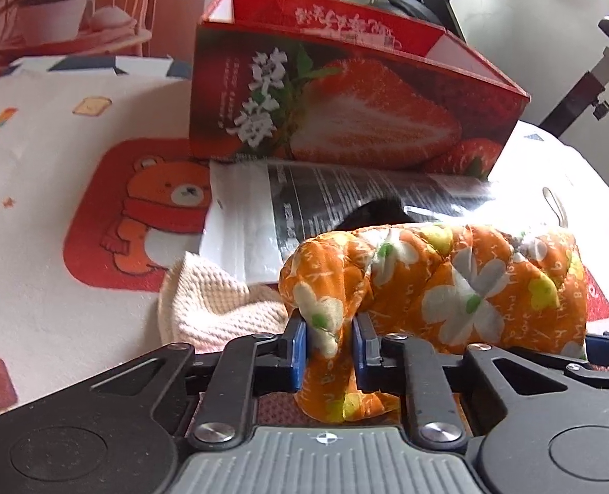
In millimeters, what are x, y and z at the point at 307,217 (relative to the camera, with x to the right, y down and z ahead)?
(2, -20, 261)

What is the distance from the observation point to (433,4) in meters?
0.92

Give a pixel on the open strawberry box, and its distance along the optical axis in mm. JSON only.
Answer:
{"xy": [350, 107], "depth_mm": 308}

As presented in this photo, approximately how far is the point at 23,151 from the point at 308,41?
0.29 meters

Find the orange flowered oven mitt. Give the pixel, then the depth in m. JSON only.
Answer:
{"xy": [458, 287], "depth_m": 0.174}

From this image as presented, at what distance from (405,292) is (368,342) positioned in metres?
0.06

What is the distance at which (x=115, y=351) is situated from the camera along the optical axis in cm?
20.2

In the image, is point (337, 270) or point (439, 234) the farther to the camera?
point (439, 234)

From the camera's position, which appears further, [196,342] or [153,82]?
[153,82]

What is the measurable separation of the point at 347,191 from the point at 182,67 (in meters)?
0.36

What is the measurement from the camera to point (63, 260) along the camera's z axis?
23.4 centimetres

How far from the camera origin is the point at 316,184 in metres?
0.29

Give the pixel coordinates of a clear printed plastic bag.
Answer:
[283,210]

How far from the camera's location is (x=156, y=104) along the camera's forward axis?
0.39 meters

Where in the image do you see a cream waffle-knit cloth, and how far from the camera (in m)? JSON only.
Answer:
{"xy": [211, 303], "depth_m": 0.202}

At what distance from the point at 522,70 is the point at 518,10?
0.694ft

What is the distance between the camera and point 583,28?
0.79m

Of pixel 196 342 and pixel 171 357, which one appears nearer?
pixel 171 357

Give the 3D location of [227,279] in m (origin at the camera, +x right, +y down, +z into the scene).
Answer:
(-0.042, 0.018, 0.209)

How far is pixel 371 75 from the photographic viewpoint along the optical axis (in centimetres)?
28.6

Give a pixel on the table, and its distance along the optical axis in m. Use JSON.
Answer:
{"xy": [26, 189], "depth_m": 0.267}

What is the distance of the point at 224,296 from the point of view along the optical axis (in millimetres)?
207
